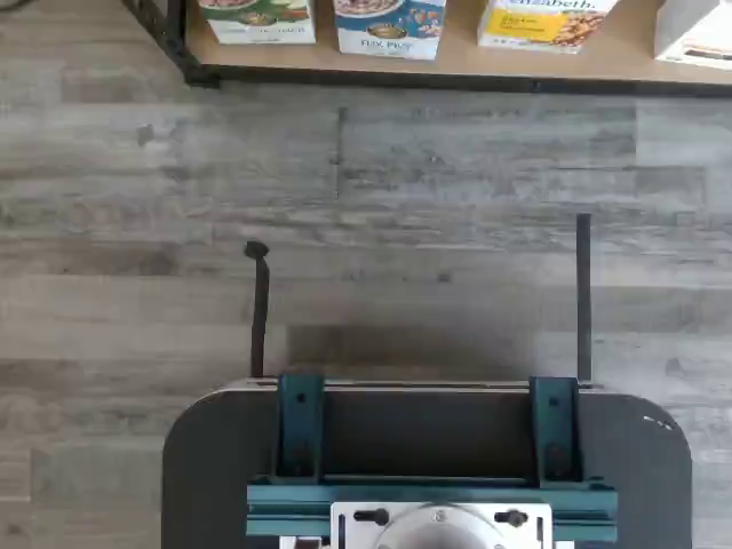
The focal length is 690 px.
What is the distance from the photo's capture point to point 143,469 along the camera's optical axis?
98.9cm

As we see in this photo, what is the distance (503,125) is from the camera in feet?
3.233

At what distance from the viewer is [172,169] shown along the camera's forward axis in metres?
0.996

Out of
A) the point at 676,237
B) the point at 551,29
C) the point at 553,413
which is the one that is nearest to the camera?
the point at 553,413

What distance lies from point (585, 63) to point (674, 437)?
50.5 cm

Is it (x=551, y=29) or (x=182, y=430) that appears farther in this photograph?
(x=551, y=29)

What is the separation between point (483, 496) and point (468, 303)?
475 mm

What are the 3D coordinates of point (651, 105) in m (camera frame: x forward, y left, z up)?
(0.984, -0.390, 0.256)

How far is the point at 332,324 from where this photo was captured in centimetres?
98.7

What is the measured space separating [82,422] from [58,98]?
0.466m

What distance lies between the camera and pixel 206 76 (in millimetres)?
950

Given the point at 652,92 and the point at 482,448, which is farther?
the point at 652,92

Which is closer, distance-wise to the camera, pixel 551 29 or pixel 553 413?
pixel 553 413

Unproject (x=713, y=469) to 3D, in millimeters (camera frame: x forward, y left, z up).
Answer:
(970, -471, -255)

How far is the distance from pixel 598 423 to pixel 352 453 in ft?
0.765

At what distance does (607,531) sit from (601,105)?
2.096 feet

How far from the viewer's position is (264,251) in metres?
0.991

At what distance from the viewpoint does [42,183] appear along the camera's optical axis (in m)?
1.000

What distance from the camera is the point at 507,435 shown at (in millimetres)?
655

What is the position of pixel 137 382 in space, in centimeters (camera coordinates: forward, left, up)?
(99.3, 34.1, -13.7)

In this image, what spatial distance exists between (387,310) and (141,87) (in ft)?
1.567

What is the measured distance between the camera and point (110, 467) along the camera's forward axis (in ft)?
3.248

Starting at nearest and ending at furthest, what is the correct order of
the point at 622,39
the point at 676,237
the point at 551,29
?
1. the point at 551,29
2. the point at 622,39
3. the point at 676,237
